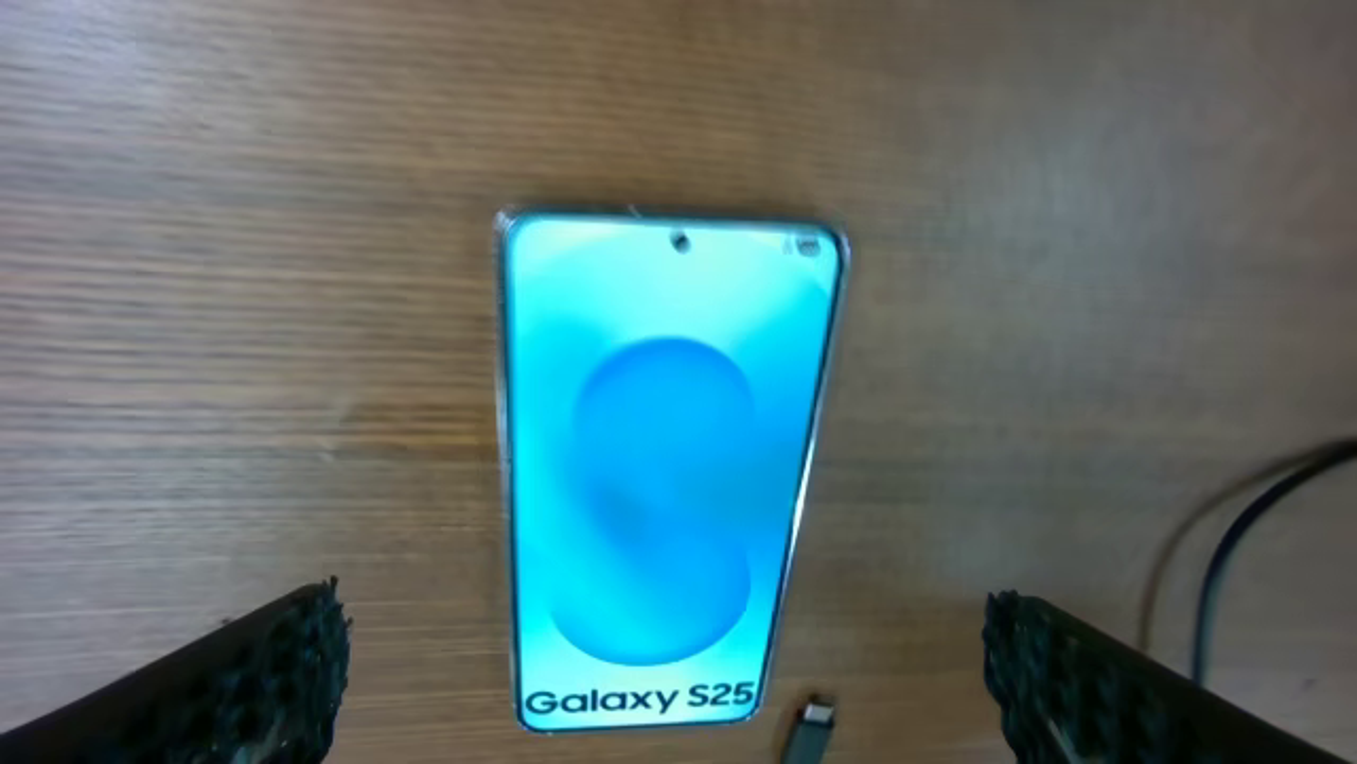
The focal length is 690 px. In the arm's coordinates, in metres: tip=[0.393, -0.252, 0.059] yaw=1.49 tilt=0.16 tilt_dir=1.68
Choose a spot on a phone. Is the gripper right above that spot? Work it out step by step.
Phone: pixel (666, 310)
Spot straight below the gripper: (630, 420)
Gap right in the image: about 0.008 m
Gap up in the image: about 0.025 m
Image right, in the arm's axes = (cos(yaw), sin(yaw)) = (cos(1.49), sin(1.49)) = (0.081, 0.997)
Image up, in the arm's axes = (-sin(yaw), cos(yaw)) = (-0.997, 0.081)
Move = gap right * image right + gap up * image up = 0.008 * (0.081, 0.997) + 0.025 * (-0.997, 0.081) = (-0.024, 0.010) m
Goal = tip + move = (0.393, -0.252) + (-0.024, 0.010) = (0.369, -0.242) m
Length of the move = sqrt((-0.024)^2 + 0.010^2) = 0.026 m
Lined up (within 0.02 m)? 0.026 >= 0.02, so no
